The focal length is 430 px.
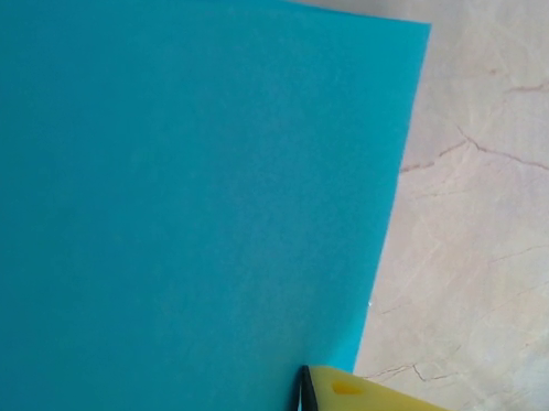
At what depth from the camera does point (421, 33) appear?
92 mm

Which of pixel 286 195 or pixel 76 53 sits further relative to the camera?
pixel 286 195

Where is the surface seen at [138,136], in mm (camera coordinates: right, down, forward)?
(-22, -11, 70)

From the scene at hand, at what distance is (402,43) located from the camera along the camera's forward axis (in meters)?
0.09

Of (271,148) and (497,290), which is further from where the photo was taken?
(497,290)

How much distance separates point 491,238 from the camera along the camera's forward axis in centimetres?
14.2

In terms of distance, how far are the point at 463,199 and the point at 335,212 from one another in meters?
0.05

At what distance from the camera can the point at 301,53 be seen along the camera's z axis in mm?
80

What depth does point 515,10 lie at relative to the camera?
10.2 centimetres

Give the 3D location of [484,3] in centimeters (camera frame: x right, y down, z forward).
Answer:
(4.7, -4.5, 9.7)

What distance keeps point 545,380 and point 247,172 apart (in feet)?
0.81

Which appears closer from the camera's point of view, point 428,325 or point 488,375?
point 428,325

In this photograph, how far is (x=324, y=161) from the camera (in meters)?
0.09

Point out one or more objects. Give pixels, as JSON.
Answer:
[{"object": "paper plane", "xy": [152, 234]}]

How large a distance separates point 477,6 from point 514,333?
14.8 cm

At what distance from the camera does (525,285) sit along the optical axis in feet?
0.56

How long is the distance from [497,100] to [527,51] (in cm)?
1.4

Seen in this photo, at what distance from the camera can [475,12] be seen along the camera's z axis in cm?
9.7
